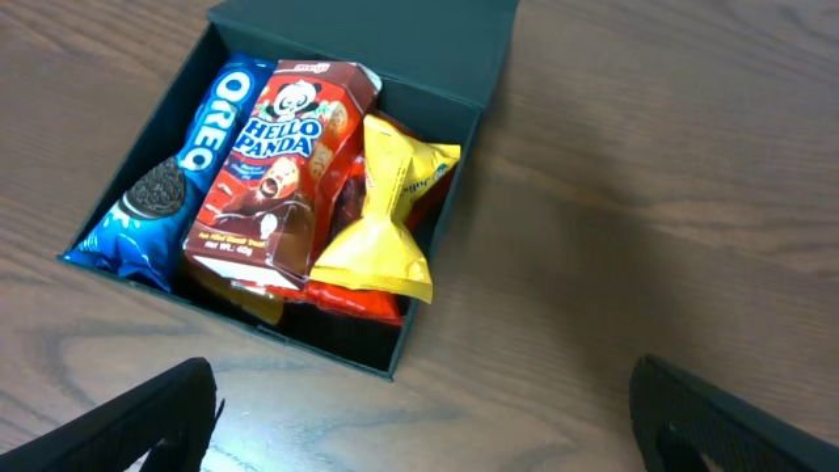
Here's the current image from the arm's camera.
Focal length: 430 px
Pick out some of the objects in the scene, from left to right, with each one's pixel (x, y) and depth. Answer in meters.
- blue Oreo packet: [139, 237]; 0.225 m
- red snack packet: [265, 219]; 0.220 m
- yellow snack wrapper: [265, 307]; 0.280 m
- yellow snack wrapper: [376, 251]; 0.221 m
- red snack packet: [382, 307]; 0.278 m
- dark green box: [439, 63]; 0.298 m

